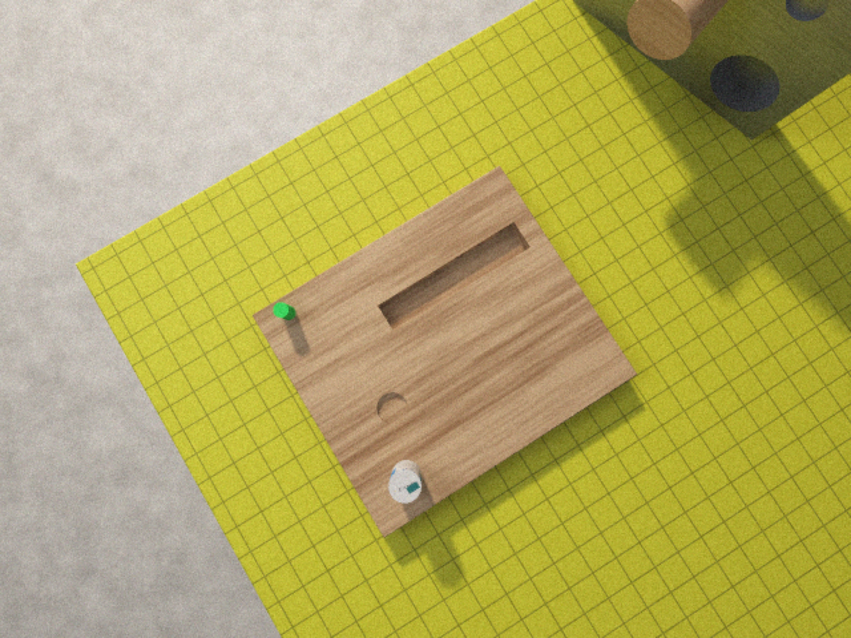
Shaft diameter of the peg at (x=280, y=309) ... 9 millimetres
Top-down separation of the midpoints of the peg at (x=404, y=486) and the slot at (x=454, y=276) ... 126 millimetres
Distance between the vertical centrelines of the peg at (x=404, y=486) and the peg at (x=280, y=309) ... 124 millimetres
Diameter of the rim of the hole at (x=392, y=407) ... 19 millimetres
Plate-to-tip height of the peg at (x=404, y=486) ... 27 millimetres
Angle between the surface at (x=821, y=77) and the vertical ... 0 deg
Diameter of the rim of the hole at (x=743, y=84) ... 42 millimetres
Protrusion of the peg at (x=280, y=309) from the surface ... 17 millimetres
